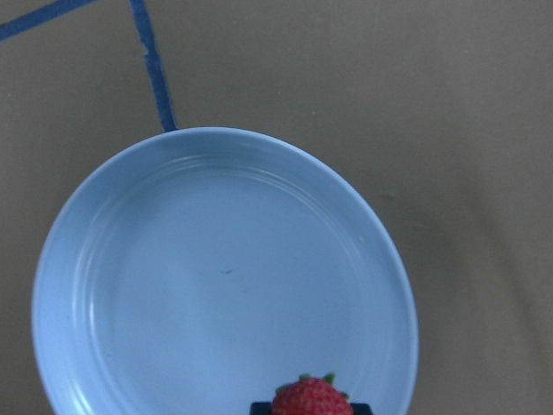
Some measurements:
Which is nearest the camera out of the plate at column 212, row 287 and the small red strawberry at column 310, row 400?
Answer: The small red strawberry
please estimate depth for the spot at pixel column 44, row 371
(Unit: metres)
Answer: About 0.226 m
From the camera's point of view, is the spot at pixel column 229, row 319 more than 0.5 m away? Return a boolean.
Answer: False
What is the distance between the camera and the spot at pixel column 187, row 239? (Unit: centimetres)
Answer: About 23.0 cm
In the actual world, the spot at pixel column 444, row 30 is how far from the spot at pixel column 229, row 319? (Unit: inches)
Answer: About 7.4 in
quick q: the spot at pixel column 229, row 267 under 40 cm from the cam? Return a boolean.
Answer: True
